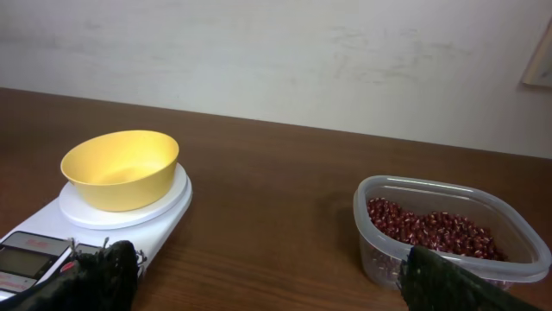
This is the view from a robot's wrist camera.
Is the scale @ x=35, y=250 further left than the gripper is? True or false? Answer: True.
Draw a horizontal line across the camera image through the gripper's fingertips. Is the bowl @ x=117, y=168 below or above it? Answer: The bowl @ x=117, y=168 appears above the gripper's fingertips in the camera image.
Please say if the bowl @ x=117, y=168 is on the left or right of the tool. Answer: Left, that's it.
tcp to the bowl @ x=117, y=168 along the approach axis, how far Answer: About 247 mm, forward only.
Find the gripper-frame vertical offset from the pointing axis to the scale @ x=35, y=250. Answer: Go 127 mm down.
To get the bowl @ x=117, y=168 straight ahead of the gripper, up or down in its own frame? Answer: It's down.
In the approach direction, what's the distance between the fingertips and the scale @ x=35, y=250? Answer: I'd say 134 mm.
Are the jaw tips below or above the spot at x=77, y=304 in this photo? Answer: The jaw tips appear above the spot at x=77, y=304 in the photo.
